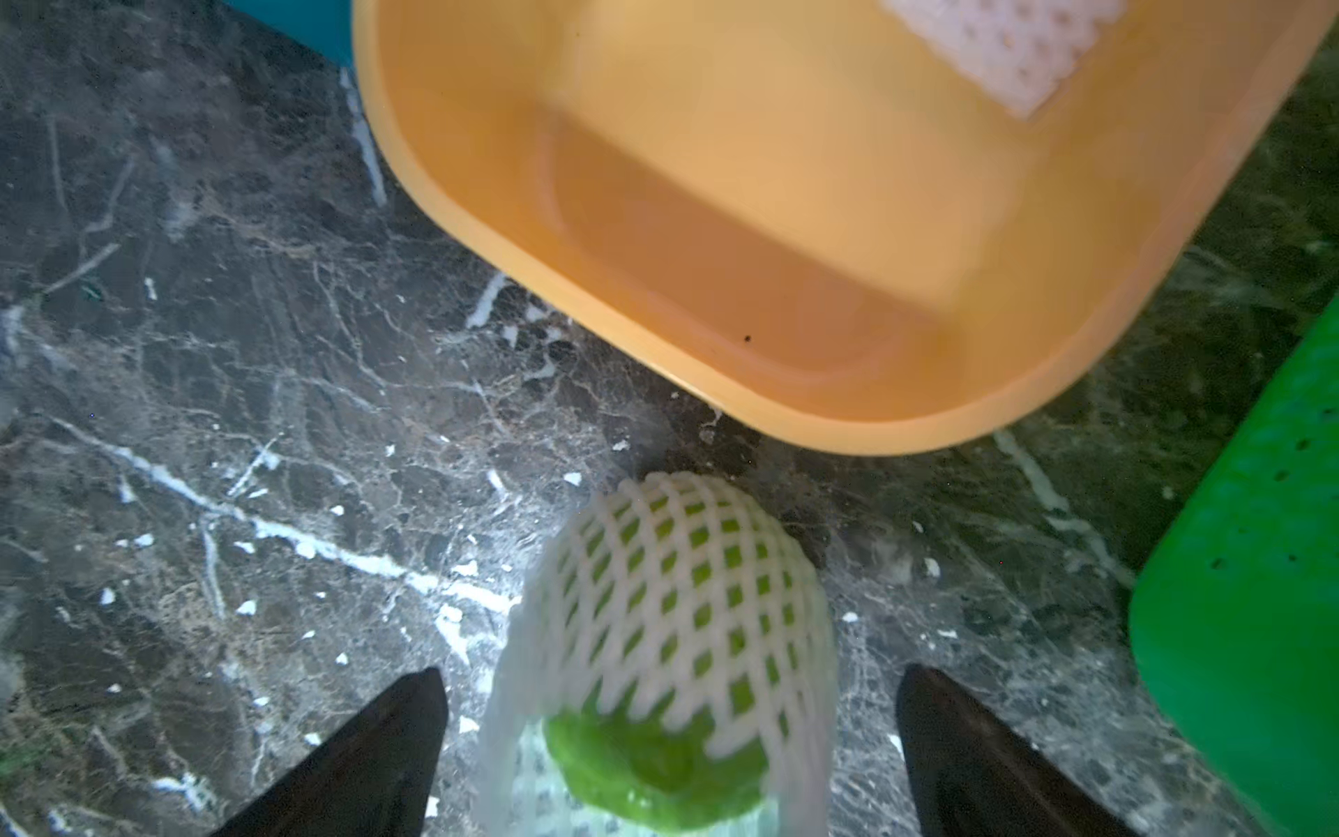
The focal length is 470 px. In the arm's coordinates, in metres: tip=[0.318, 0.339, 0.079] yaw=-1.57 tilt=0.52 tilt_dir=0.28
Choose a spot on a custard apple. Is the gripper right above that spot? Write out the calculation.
Custard apple: at (673, 637)
Where the gripper would land: (666, 697)
Gap right in the image ≈ 0.001 m
Gap up in the image ≈ 0.011 m
Image right, in the arm's axes = (cos(yaw), sin(yaw)) = (cos(-1.57), sin(-1.57)) = (0.001, -1.000)
Image up, in the arm's axes = (-sin(yaw), cos(yaw)) = (1.000, 0.001)
Move = gap right × image right + gap up × image up = 0.001 × (0.001, -1.000) + 0.011 × (1.000, 0.001) = (0.011, -0.001) m
New position = tip + move = (0.318, 0.339) + (0.011, -0.001) = (0.329, 0.338) m
Length of the move = √(0.011² + (-0.001)²) = 0.011 m
Lined up (within 0.02 m)? 0.011 < 0.02, so yes
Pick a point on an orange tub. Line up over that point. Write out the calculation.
Orange tub: at (856, 435)
Where the gripper would land: (666, 697)
Gap right in the image ≈ 0.035 m
Gap up in the image ≈ 0.049 m
Image right, in the arm's axes = (cos(yaw), sin(yaw)) = (cos(-1.57), sin(-1.57)) = (0.001, -1.000)
Image up, in the arm's axes = (-sin(yaw), cos(yaw)) = (1.000, 0.001)
Move = gap right × image right + gap up × image up = 0.035 × (0.001, -1.000) + 0.049 × (1.000, 0.001) = (0.049, -0.035) m
New position = tip + move = (0.318, 0.339) + (0.049, -0.035) = (0.367, 0.304) m
Length of the move = √(0.049² + (-0.035)²) = 0.060 m
Lined up already (within 0.02 m)? 0.060 ≥ 0.02, so no
